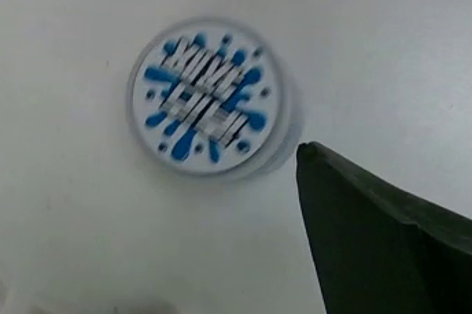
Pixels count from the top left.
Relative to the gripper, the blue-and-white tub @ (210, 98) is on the right.
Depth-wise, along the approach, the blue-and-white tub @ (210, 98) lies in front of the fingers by 5 cm.
